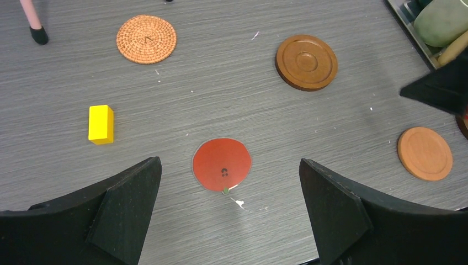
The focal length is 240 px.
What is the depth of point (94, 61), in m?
0.39
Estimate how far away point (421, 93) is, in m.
0.31
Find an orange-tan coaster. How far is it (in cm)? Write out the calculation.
Location: (424, 153)
Edge pixels: (400, 135), (448, 172)
Size in pixels = sqrt((448 - 400)^2 + (172 - 135)^2) = 61 px
Physical size: about 9.2 cm
Distance from the camera = focal length * physical size / size in pixels = 240 * 9.2 / 61 = 36.2 cm
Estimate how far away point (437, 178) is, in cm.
37.4
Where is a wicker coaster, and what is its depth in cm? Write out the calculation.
Location: (147, 37)
Edge pixels: (116, 39), (176, 39)
Size in pixels = 176 - 116 = 60 px
Physical size: about 9.8 cm
Distance from the camera = focal length * physical size / size in pixels = 240 * 9.8 / 60 = 39.2 cm
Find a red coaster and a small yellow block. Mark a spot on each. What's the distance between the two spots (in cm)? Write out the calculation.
Red coaster: at (221, 163), depth: about 35.3 cm
Small yellow block: at (100, 135), depth: about 32.5 cm
Offset across the image: about 17.0 cm
Depth offset = 35.3 - 32.5 = 2.8 cm
Straight-line distance = sqrt(offset across the image^2 + depth offset^2) = sqrt(17.0^2 + 2.8^2) = 17.2 cm
